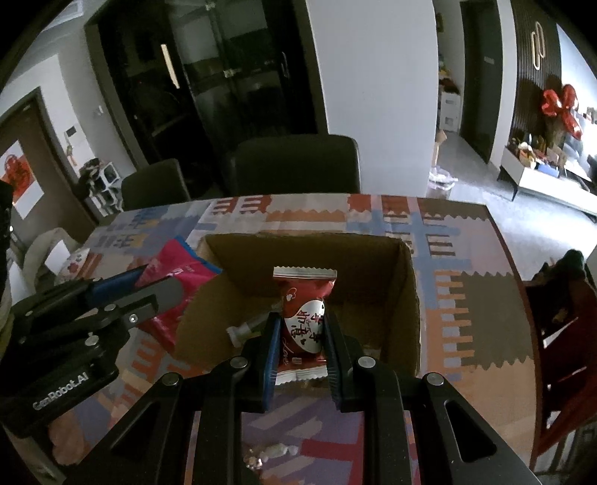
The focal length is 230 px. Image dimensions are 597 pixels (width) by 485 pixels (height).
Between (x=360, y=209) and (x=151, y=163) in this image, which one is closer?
(x=360, y=209)

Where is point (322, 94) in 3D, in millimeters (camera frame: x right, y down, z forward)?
(103, -819, 948)

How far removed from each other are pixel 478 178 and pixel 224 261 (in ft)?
7.958

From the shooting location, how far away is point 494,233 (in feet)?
1.234

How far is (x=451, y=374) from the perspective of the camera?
0.241 meters

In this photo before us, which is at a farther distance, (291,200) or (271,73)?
(271,73)

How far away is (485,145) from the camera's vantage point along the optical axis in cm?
181.1

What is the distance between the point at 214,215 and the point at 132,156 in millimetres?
1584

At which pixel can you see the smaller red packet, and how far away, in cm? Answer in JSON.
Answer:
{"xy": [303, 324], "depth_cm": 11.1}

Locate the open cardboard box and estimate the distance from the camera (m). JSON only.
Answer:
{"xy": [406, 298], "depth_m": 0.199}

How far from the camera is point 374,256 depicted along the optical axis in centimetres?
23.7

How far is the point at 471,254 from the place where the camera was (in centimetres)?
35.8

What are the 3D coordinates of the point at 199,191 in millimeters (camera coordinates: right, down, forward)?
(-890, -570, 1799)

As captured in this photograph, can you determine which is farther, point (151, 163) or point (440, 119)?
point (440, 119)

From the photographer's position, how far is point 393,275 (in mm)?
252

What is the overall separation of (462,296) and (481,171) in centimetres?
237.7

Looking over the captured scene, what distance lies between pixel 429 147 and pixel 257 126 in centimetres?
104.7

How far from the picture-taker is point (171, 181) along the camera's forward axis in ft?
2.318

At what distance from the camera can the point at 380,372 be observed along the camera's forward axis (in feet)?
0.227
